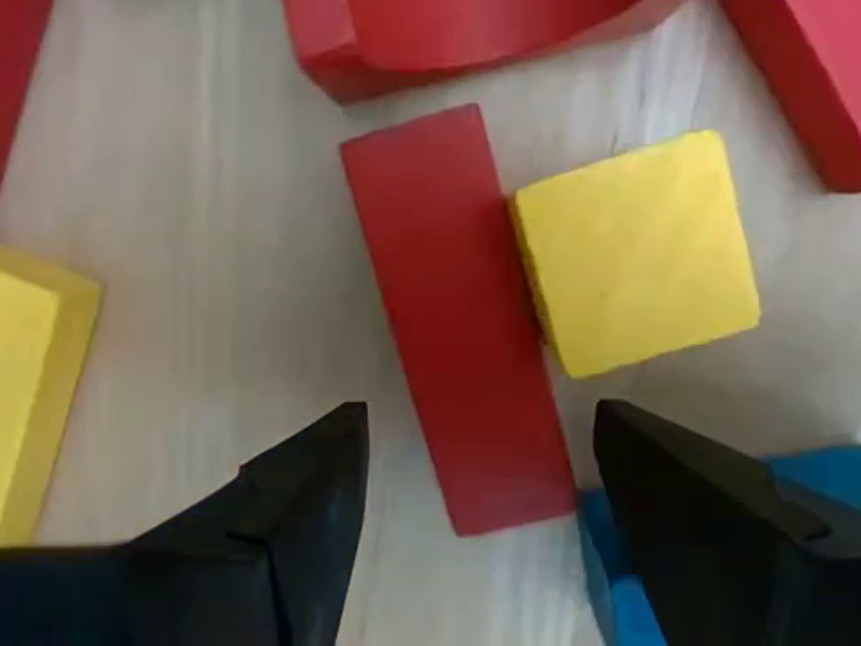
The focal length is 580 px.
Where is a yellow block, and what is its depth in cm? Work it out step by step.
Location: (635, 252)
Edge pixels: (531, 287), (741, 224)
Size in pixels = sqrt((741 - 531)^2 + (287 - 224)^2) = 219 px
Physical size ≈ 3.1 cm
Distance from the camera = focal length * physical size / size in pixels = 580 * 3.1 / 219 = 8.2 cm
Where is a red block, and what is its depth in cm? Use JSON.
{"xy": [451, 323], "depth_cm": 10.7}
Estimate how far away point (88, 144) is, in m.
0.112
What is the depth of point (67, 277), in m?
0.114
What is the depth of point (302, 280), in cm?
11.5
